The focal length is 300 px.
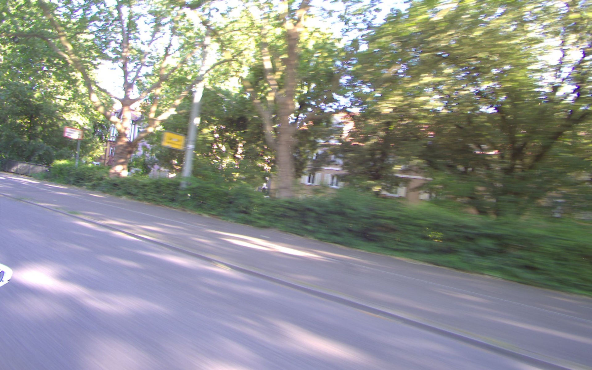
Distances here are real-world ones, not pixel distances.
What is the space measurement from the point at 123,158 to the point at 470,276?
57.7ft

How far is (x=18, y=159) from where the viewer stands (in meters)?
24.3

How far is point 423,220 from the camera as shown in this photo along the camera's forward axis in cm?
817

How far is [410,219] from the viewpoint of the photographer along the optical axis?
27.8ft

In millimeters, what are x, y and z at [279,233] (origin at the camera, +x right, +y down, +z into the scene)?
(-591, 1275, 10012)

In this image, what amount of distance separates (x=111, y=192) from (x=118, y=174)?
3.68 feet

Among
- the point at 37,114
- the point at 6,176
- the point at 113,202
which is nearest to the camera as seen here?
the point at 113,202

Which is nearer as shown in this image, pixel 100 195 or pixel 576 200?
pixel 576 200

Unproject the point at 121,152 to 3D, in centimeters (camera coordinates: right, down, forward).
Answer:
(-994, -222, 1720)

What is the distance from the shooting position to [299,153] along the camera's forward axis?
2973 cm

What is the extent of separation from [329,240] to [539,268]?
202 inches

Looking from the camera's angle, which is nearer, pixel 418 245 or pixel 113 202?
pixel 418 245

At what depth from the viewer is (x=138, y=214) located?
1102 centimetres

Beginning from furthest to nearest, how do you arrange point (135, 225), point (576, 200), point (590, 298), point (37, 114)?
point (37, 114) → point (576, 200) → point (135, 225) → point (590, 298)

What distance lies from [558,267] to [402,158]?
906 cm

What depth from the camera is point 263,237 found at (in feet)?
29.4

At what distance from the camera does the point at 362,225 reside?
8.94 m

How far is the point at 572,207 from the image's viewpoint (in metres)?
9.25

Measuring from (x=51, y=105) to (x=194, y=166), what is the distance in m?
17.9

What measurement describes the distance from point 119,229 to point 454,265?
8.69 m

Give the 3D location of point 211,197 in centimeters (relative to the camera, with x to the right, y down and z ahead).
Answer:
(-350, 18, 1236)

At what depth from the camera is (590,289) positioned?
644 cm

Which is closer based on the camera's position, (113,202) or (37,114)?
(113,202)
